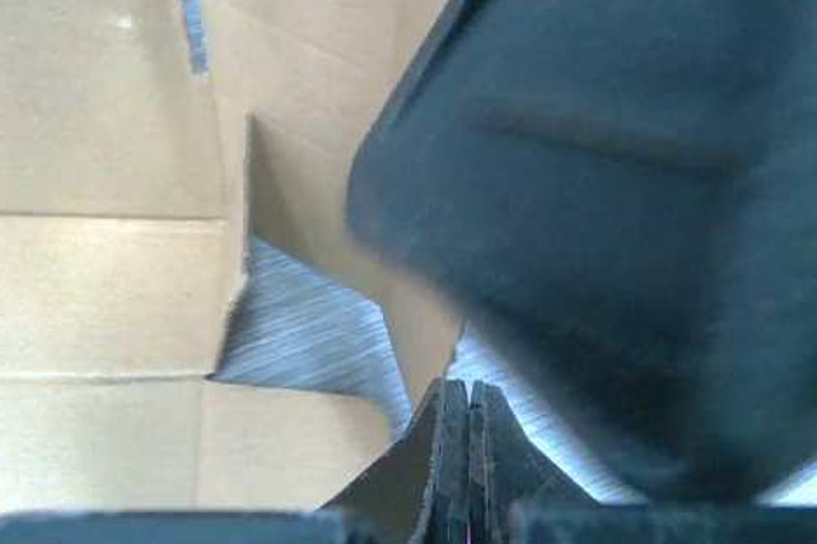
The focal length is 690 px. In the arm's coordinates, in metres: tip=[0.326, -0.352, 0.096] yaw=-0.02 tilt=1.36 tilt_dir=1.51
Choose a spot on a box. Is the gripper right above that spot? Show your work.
Box: at (133, 79)
Where the gripper would land: (467, 404)
Error right in the image: about -0.114 m
Error up in the image: about 0.145 m
Image right, in the arm's axes = (cos(yaw), sin(yaw)) = (cos(-0.02), sin(-0.02)) = (1.000, -0.020)
Image up, in the arm's axes = (-sin(yaw), cos(yaw)) = (0.020, 1.000)
Move = error right * image right + error up * image up = -0.114 * (1.000, -0.020) + 0.145 * (0.020, 1.000) = (-0.111, 0.147) m
New position = tip + move = (0.326, -0.352) + (-0.111, 0.147) = (0.215, -0.205) m
Distance to move = sqrt((-0.111)^2 + 0.147^2) = 0.184 m
Lined up (within 0.02 m)? 0.184 >= 0.02, so no
